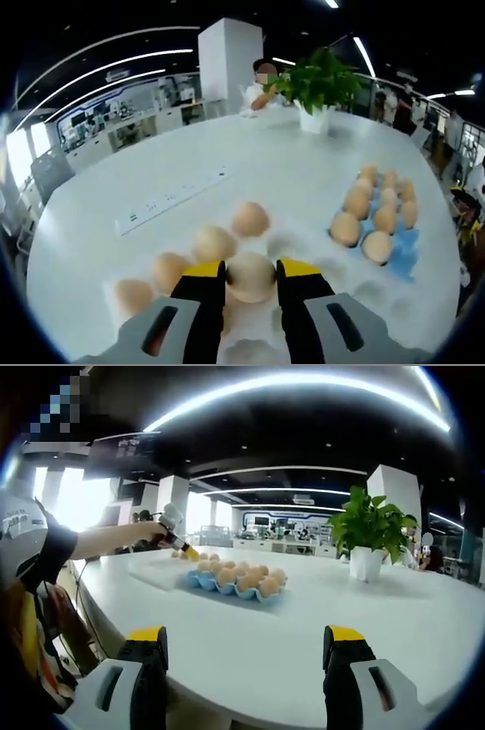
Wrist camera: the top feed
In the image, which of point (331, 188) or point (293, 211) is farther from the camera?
point (331, 188)

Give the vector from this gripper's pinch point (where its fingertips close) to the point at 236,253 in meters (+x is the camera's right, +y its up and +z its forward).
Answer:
(-0.009, -0.017, 0.024)

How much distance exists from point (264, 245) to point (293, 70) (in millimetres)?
587

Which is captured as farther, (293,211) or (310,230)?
(293,211)

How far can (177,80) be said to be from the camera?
450.6 cm

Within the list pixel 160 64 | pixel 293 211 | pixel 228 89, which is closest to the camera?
pixel 293 211

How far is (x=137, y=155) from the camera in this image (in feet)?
1.619

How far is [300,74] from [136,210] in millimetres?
612

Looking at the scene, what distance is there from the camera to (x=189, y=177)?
13.25 inches

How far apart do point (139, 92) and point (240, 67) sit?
12.481ft

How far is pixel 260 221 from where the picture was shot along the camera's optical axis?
0.171 m

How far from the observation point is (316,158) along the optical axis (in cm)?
39.4

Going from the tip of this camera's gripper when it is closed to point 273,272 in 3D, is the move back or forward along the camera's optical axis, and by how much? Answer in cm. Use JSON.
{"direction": "back", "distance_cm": 2.5}

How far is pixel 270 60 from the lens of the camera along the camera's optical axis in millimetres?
1256

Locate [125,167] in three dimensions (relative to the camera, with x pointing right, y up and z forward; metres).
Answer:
(-0.403, 0.057, 0.417)

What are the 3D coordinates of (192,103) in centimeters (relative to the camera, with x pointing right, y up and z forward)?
(-92.2, 139.3, 234.9)

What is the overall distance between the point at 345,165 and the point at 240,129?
1.457ft

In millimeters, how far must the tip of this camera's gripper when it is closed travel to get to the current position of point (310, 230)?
87

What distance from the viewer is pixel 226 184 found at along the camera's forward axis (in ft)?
1.014

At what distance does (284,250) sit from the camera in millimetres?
150

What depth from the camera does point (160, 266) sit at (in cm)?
11.3

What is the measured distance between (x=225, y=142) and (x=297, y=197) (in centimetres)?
33.3

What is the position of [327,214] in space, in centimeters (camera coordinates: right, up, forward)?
(12.7, -4.5, 22.9)

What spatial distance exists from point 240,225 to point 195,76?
21.087ft

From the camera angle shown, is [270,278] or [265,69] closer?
[270,278]

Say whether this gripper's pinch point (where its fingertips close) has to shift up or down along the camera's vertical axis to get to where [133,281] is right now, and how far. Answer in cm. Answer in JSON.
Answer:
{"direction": "down", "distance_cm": 3.8}

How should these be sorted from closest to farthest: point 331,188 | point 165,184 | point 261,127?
point 331,188 → point 165,184 → point 261,127
